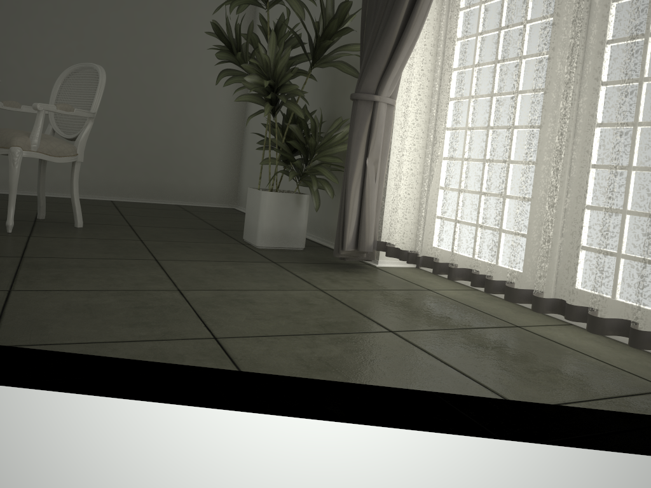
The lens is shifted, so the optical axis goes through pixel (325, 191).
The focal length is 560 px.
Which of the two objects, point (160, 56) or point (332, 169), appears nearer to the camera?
point (332, 169)

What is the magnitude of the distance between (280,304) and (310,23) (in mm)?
2923

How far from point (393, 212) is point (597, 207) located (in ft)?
3.97

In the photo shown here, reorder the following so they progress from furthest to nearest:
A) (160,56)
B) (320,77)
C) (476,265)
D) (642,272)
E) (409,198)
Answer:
1. (160,56)
2. (320,77)
3. (409,198)
4. (476,265)
5. (642,272)

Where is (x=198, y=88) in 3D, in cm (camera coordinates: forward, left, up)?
(571, 129, 104)

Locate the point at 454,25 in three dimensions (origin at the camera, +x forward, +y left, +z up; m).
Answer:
(2.66, -0.61, 0.79)

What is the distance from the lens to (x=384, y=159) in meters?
3.08

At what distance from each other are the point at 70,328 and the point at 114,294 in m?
0.42

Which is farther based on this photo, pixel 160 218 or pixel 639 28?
pixel 160 218

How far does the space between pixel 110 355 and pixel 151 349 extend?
0.11 metres

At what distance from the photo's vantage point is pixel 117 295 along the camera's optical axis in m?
2.04

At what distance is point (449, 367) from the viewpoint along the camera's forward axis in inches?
64.3

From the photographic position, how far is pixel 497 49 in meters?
2.46

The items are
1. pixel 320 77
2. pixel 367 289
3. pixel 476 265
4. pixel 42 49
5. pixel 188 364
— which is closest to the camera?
pixel 188 364

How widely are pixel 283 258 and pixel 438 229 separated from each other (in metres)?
0.98

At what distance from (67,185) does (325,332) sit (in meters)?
4.22

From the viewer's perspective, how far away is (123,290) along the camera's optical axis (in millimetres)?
2124

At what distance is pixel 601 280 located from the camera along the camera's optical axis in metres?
1.80

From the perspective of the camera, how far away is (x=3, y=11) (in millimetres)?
4940

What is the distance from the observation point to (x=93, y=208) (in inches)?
183

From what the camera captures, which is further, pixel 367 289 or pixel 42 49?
pixel 42 49

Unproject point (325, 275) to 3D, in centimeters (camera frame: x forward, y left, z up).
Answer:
(282, 0, -42)

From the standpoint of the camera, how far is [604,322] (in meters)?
1.80
